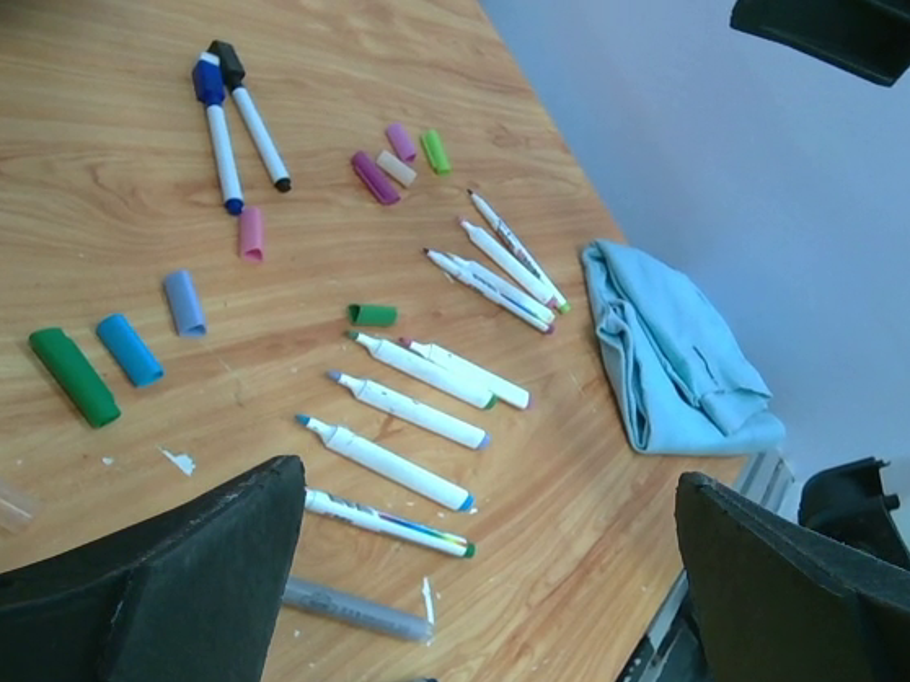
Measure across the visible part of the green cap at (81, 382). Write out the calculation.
Real span: about 4.2 cm
Edge pixels: (41, 330), (111, 420)
Span in pixels = sqrt((111 - 41)^2 + (420 - 330)^2) = 114 px
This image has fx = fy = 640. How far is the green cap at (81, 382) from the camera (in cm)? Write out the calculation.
Depth = focal length * real span / span in pixels = 640 * 4.2 / 114 = 23.6 cm
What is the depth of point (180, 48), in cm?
37.7
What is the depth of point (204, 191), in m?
0.341
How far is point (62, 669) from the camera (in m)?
0.066
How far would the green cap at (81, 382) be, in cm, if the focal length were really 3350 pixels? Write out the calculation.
Depth = focal length * real span / span in pixels = 3350 * 4.2 / 114 = 123.4 cm
